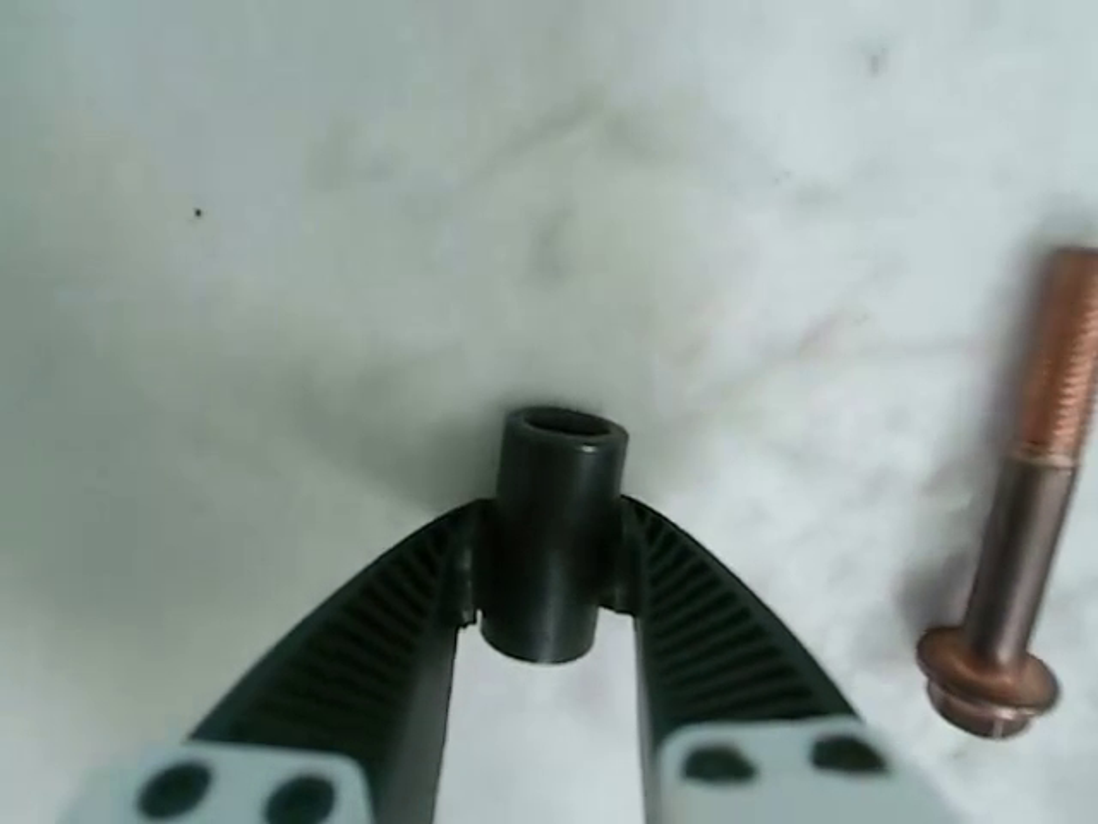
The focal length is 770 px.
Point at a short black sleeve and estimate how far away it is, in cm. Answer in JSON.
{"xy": [563, 448], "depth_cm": 10.7}
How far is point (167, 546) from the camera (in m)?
0.128
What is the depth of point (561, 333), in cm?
11.2
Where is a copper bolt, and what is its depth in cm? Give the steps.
Pixel: (1025, 498)
Opposite edges: (979, 735), (1038, 287)
Span in the image = √((1038 - 979)² + (735 - 287)²) = 452 px
Physical span ≈ 6.8 cm
Depth = focal length × physical span / span in the image = 770 × 6.8 / 452 = 11.6 cm
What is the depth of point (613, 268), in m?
0.108
